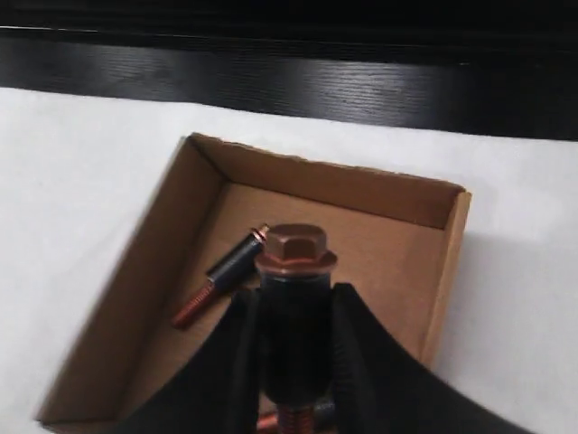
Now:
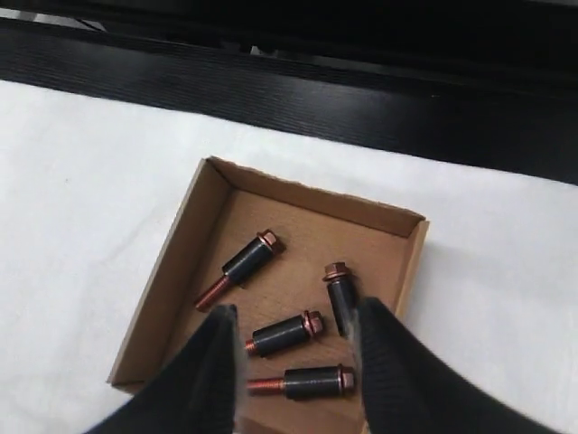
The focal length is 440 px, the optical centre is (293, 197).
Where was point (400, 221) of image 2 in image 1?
[431, 198]
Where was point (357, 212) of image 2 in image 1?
[374, 195]
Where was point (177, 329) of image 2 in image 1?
[152, 354]
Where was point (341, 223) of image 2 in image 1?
[357, 215]
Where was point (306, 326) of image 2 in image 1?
hidden
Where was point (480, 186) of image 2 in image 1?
[536, 162]
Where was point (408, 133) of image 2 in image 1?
[437, 107]
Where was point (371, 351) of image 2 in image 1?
on the gripper
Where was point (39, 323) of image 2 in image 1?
out of view
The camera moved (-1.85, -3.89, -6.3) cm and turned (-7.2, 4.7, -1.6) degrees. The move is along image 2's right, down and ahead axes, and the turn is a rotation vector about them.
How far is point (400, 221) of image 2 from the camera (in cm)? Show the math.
Match in image 1: (431, 198)
Lens distortion: small
Corrected for the turn = (431, 198) rotated by (7.2, -4.7, 1.6) degrees = (394, 146)
Shift in y = 146 − 221 = -75 px
Pixels from centre = 146 − 197 = -51 px
Depth = (focal length × move down − pixels from centre × move ahead) / shift = (440 × (-3.89) − (-51) × (-6.3)) / (-75) = (-1711.6 − 321.3) / (-75) = -2032.9 / (-75) = 27.1 cm
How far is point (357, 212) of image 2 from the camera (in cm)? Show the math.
Match in image 1: (374, 195)
Lens distortion: small
Corrected for the turn = (374, 195) rotated by (7.2, -4.7, 1.6) degrees = (338, 141)
Shift in y = 141 − 212 = -71 px
Pixels from centre = 141 − 197 = -56 px
Depth = (focal length × move down − pixels from centre × move ahead) / shift = (440 × (-3.89) − (-56) × (-6.3)) / (-71) = (-1711.6 − 352.8) / (-71) = -2064.4 / (-71) = 29.1 cm
